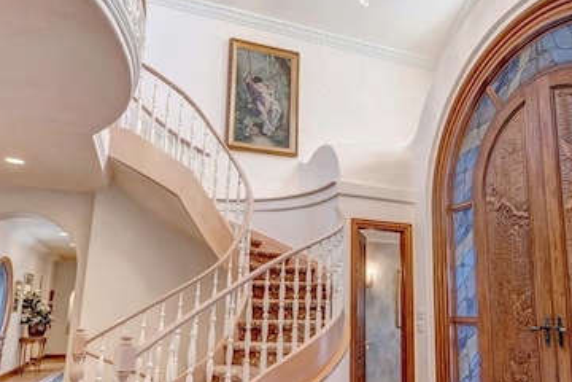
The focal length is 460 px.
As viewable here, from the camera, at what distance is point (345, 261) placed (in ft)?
14.4

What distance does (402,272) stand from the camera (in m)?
4.65

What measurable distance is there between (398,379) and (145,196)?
13.5 ft

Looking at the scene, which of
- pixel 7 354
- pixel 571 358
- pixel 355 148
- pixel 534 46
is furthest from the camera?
pixel 7 354

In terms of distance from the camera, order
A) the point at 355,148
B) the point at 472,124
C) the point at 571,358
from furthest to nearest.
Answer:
1. the point at 355,148
2. the point at 472,124
3. the point at 571,358

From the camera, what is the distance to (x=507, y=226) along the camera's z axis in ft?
11.9

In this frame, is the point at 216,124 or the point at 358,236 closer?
the point at 358,236

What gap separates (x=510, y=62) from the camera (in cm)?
383

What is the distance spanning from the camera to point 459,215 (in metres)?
4.24

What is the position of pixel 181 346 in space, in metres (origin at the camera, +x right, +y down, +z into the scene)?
(-1.19, 1.84, 5.56)

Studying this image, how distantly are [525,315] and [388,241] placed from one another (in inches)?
128

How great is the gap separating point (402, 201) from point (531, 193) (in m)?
1.55

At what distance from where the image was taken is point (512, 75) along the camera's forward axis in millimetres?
3815

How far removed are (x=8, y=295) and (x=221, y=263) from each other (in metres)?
6.92

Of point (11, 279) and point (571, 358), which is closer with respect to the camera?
point (571, 358)

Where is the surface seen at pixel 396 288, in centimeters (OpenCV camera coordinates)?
(163, 142, 651)

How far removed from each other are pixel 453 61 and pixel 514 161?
1.36 meters

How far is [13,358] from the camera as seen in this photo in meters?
9.50

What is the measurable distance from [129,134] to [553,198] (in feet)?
12.7

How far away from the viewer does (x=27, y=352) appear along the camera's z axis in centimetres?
1052

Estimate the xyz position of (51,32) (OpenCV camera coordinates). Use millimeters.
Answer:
(-1102, -751, 2443)

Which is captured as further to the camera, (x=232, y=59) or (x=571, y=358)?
(x=232, y=59)

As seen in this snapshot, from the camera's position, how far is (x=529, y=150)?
3.49 meters
